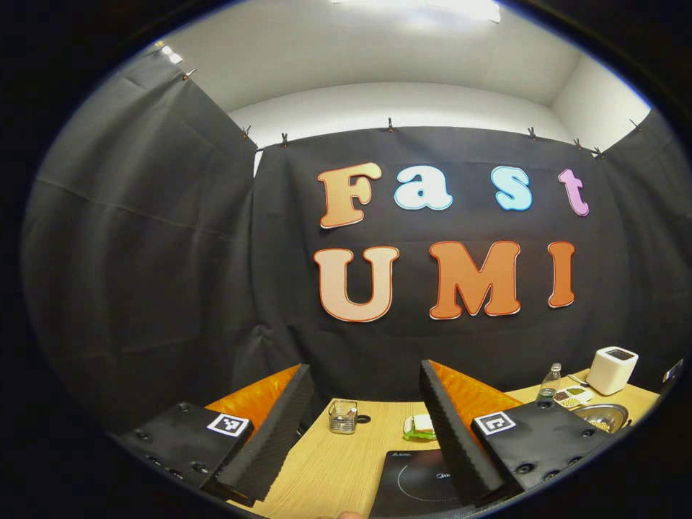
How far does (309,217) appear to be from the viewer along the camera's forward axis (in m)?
0.878

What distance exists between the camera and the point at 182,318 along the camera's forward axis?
1.743 ft

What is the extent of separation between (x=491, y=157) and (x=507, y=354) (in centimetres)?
89.1

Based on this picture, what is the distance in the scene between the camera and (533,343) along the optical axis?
0.569 m

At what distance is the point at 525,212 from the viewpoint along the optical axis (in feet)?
2.197

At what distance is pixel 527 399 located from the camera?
415mm

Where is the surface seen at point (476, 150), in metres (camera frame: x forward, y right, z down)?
(0.772, 0.550, -0.539)

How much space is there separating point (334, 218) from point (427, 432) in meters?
0.872

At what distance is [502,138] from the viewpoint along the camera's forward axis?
754mm

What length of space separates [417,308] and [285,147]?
1.025 meters

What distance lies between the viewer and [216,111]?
0.668 metres

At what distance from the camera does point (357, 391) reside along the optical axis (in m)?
0.709

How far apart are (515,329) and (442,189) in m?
0.637

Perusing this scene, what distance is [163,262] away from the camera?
1.630 ft

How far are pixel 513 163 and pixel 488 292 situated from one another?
648mm

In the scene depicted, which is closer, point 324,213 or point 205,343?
point 205,343

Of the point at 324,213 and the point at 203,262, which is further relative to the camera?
the point at 324,213

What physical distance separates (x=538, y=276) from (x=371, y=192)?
73.3 cm

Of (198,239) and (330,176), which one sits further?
(330,176)

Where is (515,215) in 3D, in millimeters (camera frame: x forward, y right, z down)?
(679, 628, -192)

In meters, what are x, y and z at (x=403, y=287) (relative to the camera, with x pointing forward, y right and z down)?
(0.730, 0.186, 0.103)
